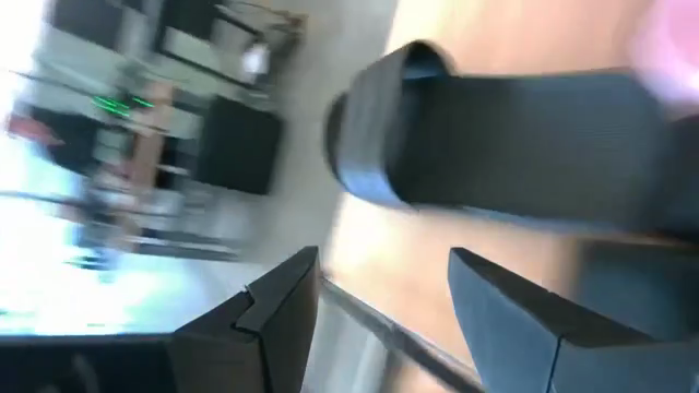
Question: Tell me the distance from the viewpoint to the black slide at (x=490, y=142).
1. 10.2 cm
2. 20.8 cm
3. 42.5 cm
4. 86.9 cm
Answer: 2.

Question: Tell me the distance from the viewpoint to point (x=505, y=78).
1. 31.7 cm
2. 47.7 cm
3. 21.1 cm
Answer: 3.

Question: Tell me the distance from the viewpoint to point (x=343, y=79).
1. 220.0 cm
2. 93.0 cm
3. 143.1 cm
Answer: 1.

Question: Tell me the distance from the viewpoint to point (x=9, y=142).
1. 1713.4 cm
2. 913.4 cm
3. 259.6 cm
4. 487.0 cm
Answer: 3.

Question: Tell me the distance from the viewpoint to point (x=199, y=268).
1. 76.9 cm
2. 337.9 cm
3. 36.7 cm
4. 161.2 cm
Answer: 2.

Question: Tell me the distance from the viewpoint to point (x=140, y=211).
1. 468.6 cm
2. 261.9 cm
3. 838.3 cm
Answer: 2.

